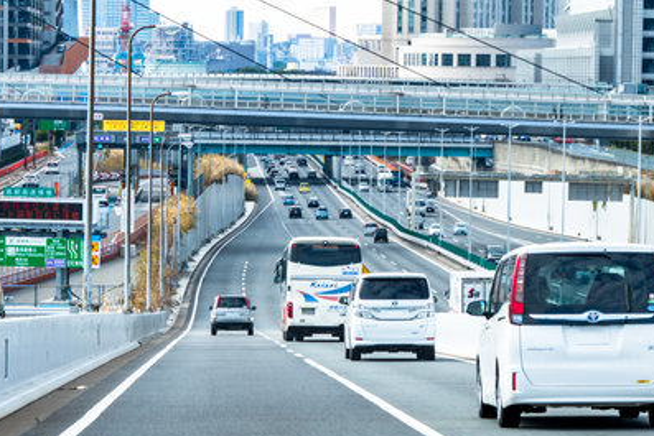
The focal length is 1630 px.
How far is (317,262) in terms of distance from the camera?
49.3 metres

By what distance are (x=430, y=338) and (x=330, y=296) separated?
572 inches

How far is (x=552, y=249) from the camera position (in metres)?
15.8

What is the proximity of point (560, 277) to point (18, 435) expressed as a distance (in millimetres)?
5404

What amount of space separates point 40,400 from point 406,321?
48.5 feet

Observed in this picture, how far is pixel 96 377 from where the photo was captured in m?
27.2

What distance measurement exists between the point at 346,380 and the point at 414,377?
7.17 feet

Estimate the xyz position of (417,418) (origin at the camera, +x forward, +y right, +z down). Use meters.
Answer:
(17.19, 0.96, 2.12)

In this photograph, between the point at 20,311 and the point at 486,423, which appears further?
the point at 20,311

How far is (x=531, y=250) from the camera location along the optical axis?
16.0 m

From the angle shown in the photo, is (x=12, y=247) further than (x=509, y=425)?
Yes

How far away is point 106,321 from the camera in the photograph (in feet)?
124

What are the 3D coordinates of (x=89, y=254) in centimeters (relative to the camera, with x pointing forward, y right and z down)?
(4385, -637, 97)

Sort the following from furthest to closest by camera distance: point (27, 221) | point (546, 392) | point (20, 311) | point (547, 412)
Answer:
point (27, 221) > point (20, 311) > point (547, 412) > point (546, 392)

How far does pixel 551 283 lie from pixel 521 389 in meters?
1.06

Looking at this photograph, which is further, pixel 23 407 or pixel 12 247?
pixel 12 247

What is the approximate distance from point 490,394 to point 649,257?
227cm

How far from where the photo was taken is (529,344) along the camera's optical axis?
1573cm

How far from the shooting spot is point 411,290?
34.9 meters

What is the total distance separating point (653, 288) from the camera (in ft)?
51.8

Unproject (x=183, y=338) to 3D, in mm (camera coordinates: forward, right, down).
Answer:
(57757, -5074, 4259)

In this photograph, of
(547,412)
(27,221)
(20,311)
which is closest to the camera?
(547,412)

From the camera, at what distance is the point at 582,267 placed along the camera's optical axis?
15757 millimetres
